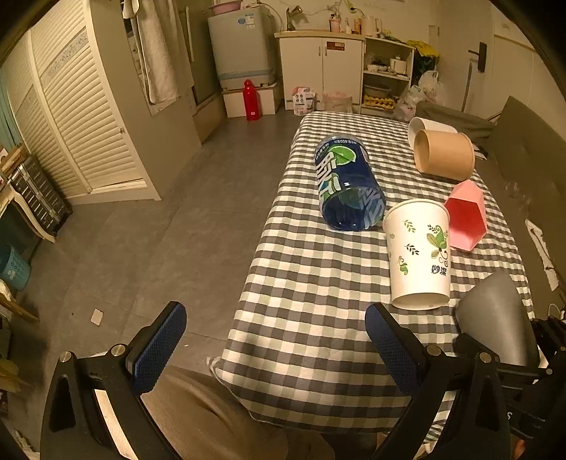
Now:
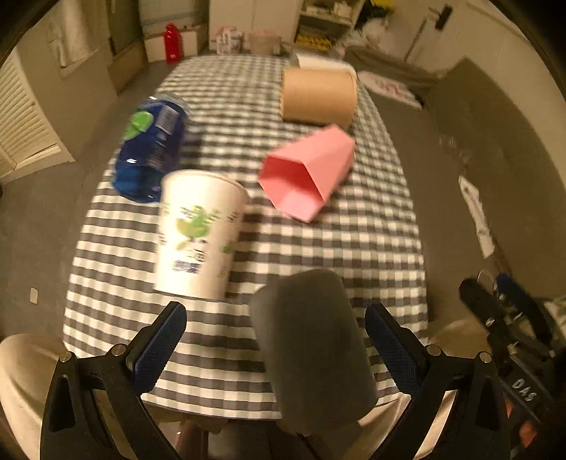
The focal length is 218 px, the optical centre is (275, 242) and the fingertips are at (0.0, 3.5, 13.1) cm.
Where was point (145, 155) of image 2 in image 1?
[367, 182]
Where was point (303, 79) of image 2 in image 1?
[440, 140]
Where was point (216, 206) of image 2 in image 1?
[444, 227]
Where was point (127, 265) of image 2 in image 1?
[336, 284]
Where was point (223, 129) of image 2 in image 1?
[384, 178]
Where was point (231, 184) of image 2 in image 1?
[446, 214]
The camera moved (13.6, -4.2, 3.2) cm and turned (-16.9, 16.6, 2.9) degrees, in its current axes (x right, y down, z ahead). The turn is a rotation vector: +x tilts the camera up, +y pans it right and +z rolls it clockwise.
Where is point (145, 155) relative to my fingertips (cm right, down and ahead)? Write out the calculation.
Match in image 1: (367, 182)
Lens distortion: too large to triangulate
Estimated depth ≈ 14.5 cm
Right of the camera ≈ -10.6 cm
Down from the camera ≈ -7.1 cm
From the fingertips = (right, down, depth) - fingertips = (-10.6, -7.1, 14.5) - (0.0, 3.5, 13.1) = (-10.6, -10.6, 1.4) cm
Is that point where the fingertips would close? no
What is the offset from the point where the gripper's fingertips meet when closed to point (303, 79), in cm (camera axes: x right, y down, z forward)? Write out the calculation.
Match in image 1: (440, 140)
Lens distortion: too large to triangulate
Estimated depth ≈ 19.8 cm
Right of the camera ≈ 3.3 cm
Down from the camera ≈ -18.7 cm
From the fingertips = (right, down, depth) - fingertips = (3.3, -18.7, 19.8) - (0.0, 3.5, 13.1) = (3.3, -22.2, 6.7) cm
Is that point where the fingertips would close? no
